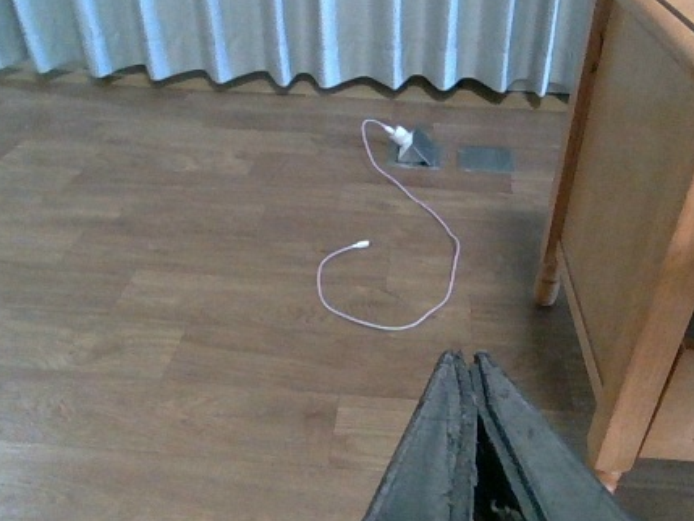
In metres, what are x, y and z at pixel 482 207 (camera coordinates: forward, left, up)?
(1.247, -0.266, 0.103)

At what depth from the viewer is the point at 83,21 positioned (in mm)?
1652

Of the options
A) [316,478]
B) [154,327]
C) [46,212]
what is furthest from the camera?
[46,212]

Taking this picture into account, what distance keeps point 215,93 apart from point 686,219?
148.7cm

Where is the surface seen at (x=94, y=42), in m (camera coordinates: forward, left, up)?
(1.690, 0.646, 0.560)

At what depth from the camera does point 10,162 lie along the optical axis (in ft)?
4.63

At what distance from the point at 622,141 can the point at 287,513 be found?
521mm

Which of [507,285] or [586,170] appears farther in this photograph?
[507,285]

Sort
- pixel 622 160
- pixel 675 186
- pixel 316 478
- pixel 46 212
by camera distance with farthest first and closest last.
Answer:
pixel 46 212 > pixel 316 478 > pixel 622 160 > pixel 675 186

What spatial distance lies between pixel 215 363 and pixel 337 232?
0.37 metres

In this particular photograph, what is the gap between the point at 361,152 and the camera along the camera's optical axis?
1.45m

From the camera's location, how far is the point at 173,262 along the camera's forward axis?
1.10m

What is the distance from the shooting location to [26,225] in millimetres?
1202

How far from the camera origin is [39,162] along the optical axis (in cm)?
141.1

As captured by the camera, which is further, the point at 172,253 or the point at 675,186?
the point at 172,253

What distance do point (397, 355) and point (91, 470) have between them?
408mm

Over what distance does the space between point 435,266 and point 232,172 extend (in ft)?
1.70

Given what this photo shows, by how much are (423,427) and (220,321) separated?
92.2cm

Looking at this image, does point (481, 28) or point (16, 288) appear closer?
point (16, 288)

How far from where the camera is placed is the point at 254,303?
39.84 inches

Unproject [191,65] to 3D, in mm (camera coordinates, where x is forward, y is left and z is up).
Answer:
(1745, 413, 521)

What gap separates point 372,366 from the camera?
89.4cm

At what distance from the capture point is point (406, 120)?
1.60 m
